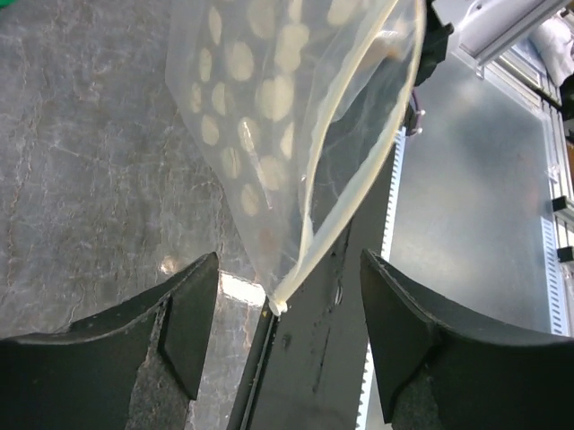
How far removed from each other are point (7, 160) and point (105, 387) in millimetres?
339

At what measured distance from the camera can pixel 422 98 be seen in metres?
0.622

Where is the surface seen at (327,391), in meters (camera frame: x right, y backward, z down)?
(0.037, -0.365, 0.184)

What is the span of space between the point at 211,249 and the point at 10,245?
16.8 cm

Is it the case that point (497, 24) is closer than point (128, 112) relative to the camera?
No

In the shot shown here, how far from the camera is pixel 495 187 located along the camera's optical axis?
63.1 cm

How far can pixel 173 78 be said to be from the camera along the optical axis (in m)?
0.406

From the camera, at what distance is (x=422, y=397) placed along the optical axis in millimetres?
79

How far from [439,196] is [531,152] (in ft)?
1.129

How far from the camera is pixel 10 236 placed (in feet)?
0.951

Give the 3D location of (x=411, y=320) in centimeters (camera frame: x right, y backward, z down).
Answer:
(2.9, -8.6, 2.6)

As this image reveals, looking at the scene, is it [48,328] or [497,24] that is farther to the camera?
[497,24]

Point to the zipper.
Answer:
(359, 179)

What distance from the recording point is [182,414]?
4.01 inches

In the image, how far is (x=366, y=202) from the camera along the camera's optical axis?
47.8 cm

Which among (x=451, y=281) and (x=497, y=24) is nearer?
(x=451, y=281)

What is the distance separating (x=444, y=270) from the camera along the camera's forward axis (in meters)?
0.503

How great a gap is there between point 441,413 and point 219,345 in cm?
29.4
